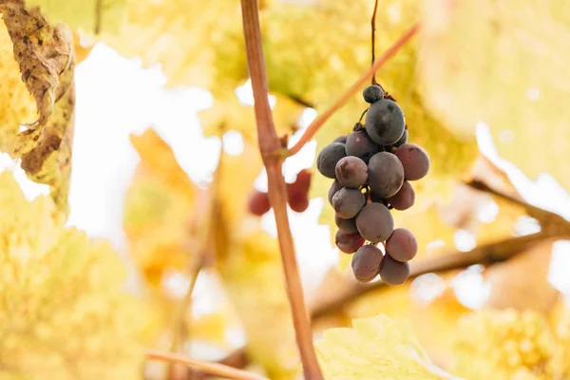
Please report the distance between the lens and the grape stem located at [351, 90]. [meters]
0.318 m
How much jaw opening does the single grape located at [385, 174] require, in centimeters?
1.3 cm
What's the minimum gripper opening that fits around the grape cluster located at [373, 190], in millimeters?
38 mm
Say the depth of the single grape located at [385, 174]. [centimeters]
33.6 cm
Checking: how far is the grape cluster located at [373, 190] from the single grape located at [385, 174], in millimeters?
12 mm
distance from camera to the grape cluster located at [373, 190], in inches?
13.6 in
